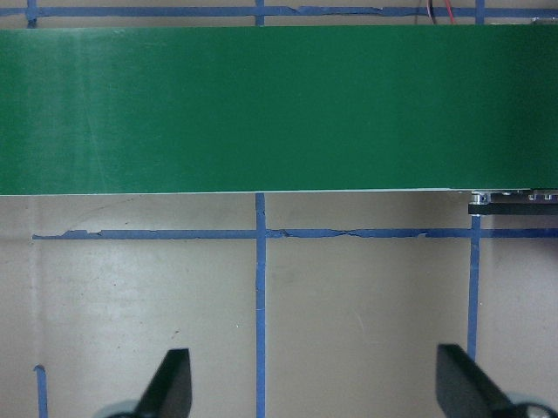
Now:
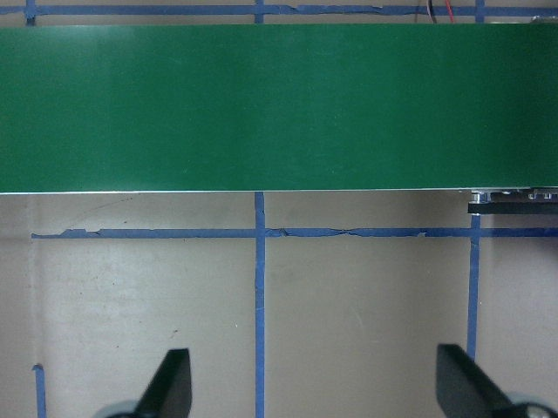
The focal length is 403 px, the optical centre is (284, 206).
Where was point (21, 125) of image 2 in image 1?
[22, 127]
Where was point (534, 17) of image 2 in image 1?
[533, 19]
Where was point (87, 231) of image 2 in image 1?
[88, 232]
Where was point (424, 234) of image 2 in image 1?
[424, 235]
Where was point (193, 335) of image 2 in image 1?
[193, 336]
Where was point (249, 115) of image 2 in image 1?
[250, 116]
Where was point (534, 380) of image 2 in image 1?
[533, 381]
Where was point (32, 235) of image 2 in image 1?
[33, 236]
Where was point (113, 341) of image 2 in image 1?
[114, 342]
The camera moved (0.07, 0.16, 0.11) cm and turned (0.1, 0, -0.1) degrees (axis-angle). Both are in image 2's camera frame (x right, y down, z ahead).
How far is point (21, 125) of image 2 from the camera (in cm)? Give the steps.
Same point in image 1: (22, 127)
Lens distortion: small
With the camera's turn undone = (22, 127) rotated by (-0.1, 0, 0.1) degrees = (22, 127)
Disparity in y = 127 − 125 = 2 px, too small to triangulate
Depth by eye ≈ 36.3 cm
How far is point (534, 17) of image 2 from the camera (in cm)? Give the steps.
Same point in image 1: (533, 19)
Lens distortion: small
With the camera's turn undone = (533, 19) rotated by (-0.1, 0, 0.1) degrees = (533, 20)
Disparity in y = 20 − 17 = 3 px, too small to triangulate
Depth by eye ≈ 43.1 cm
